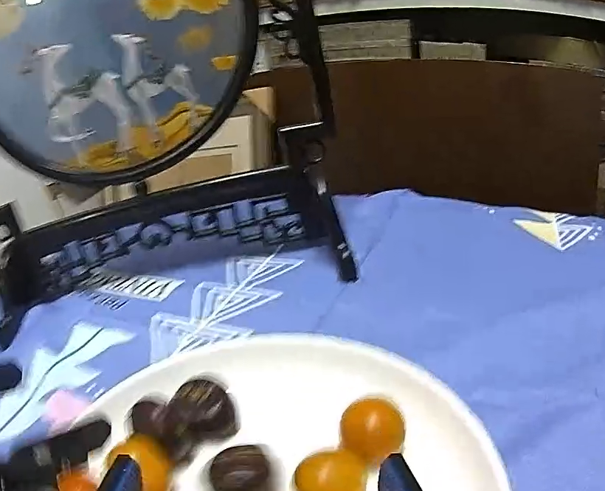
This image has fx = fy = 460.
I'd like to know how much farther point (204, 171) is than point (147, 488) from where the camera is. [inches]
Relative to point (147, 488), point (204, 171) is further back by 43.6in.
I'd like to know how much farther point (444, 223) is than point (596, 368) from where the camera is. [inches]
Relative to point (596, 368), point (444, 223) is further back by 9.4in.
what's the real distance point (396, 258) to point (596, 368)
[inches]
In the real scene, point (396, 258) and point (596, 368) are separated by 8.9in, point to point.
Could you estimate how far point (243, 177) is from the camera, in inches?
The distance between the lens and point (243, 177) is 17.8in.
If I'm looking through this camera, how far away is point (396, 258), in inches?
The camera's distance to point (396, 258) comes out to 17.5in.
Would point (530, 424) be more than 4in from the camera in this shot? Write 1 for yes and 0 for no.
1
Kindly provide the distance between point (147, 488) and point (243, 177). [inches]
The vector from point (147, 488) to point (243, 177) has a length of 12.5in.
